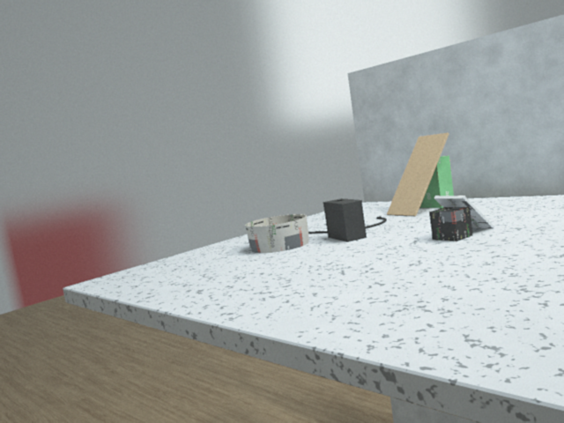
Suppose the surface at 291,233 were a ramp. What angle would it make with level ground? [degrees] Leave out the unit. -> 88
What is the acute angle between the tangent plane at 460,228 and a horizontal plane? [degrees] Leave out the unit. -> 89
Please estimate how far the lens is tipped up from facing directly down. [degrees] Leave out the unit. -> 83
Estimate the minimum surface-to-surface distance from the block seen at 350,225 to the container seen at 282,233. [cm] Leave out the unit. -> 3.9
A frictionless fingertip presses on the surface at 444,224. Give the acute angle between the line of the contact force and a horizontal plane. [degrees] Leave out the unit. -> 0
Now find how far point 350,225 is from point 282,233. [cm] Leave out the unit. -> 13.1
